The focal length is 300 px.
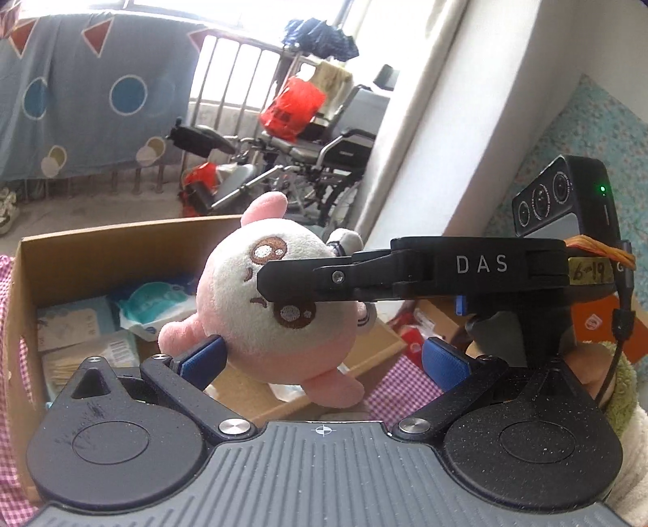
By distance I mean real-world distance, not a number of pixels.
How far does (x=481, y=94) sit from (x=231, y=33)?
1342mm

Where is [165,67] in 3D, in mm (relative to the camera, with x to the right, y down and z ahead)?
(-821, -1025, 1157)

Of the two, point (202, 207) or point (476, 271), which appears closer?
point (476, 271)

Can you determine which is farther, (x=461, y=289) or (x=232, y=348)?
(x=232, y=348)

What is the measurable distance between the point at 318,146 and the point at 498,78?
3.103ft

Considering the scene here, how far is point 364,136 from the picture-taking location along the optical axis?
1265mm

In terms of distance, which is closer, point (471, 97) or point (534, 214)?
point (534, 214)

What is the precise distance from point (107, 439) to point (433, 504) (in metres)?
0.063

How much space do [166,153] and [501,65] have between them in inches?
65.89

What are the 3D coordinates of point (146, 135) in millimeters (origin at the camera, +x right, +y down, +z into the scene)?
(-963, -713, 1328)

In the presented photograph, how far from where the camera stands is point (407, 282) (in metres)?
0.105

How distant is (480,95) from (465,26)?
313mm

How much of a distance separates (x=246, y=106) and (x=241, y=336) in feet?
6.196

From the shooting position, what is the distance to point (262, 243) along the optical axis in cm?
15.2

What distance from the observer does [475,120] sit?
0.835 m

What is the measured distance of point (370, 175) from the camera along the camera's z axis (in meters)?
1.222

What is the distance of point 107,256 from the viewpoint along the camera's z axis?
0.303 m

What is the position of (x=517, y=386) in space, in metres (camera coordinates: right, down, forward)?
(0.062, 0.039, 0.078)

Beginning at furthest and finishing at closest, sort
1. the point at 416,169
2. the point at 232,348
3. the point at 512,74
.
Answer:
the point at 416,169 → the point at 512,74 → the point at 232,348

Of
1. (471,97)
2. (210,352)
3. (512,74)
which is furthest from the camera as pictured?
(471,97)

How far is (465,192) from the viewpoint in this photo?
3.030 ft

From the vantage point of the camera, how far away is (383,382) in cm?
41.2

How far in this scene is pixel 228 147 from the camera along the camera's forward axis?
1.230m
